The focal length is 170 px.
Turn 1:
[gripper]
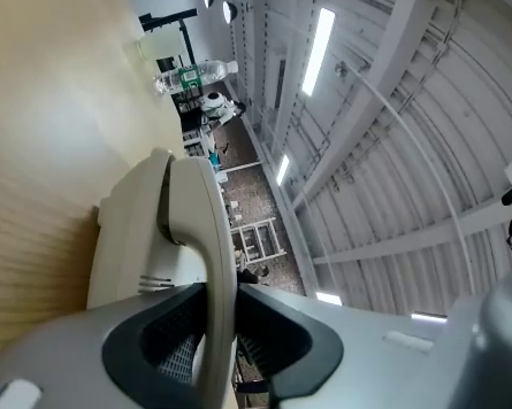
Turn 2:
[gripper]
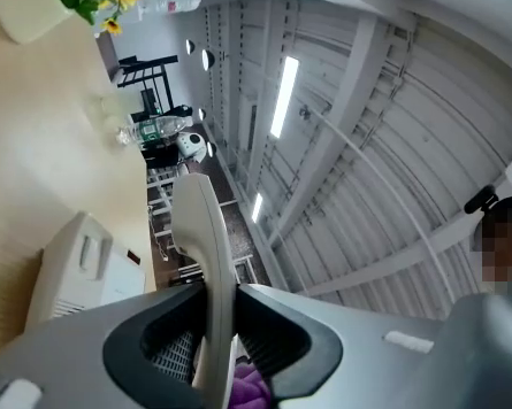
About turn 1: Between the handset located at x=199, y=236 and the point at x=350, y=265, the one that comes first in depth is the handset located at x=199, y=236.
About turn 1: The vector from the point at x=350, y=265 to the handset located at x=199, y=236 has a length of 404 cm.
